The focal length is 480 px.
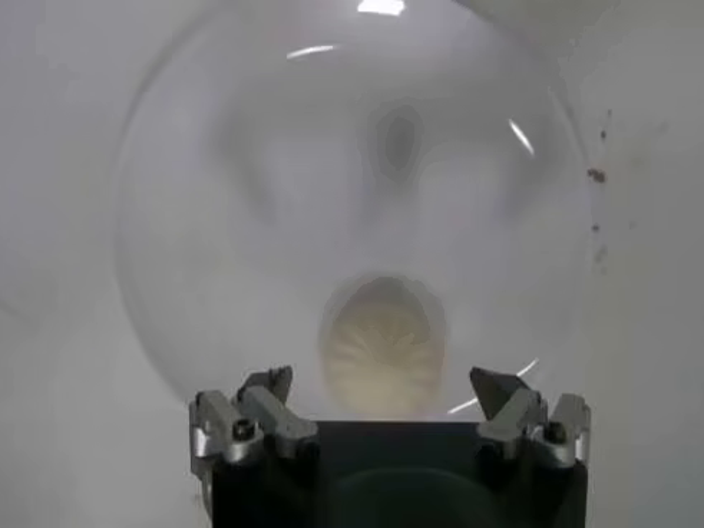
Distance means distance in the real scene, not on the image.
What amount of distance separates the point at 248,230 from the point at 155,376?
120mm

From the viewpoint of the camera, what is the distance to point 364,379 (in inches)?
12.96

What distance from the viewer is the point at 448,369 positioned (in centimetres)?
34.2

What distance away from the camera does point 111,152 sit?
0.317 meters

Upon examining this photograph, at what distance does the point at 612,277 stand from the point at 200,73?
12.77 inches

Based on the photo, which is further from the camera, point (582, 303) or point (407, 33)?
point (582, 303)

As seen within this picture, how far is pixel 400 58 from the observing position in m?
0.319

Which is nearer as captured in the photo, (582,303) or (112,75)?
(112,75)

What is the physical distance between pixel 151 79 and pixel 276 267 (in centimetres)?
14.9

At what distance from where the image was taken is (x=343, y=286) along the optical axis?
33.2cm

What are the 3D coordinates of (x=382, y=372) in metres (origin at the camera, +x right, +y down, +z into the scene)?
(0.021, 0.075, 0.330)

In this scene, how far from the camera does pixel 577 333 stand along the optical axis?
0.356 m

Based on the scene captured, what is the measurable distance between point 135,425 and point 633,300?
1.236 ft

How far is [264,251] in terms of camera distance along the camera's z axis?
0.325m

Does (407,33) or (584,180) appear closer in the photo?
(407,33)

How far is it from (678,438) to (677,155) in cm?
22.3

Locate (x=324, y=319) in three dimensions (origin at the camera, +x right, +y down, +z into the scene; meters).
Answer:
(-0.019, 0.038, 0.332)

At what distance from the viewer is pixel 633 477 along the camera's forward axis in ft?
1.214

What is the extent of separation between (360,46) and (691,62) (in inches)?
9.84

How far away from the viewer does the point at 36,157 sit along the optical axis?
31.3 cm

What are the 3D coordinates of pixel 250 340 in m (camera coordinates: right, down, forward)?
(-0.070, 0.053, 0.328)
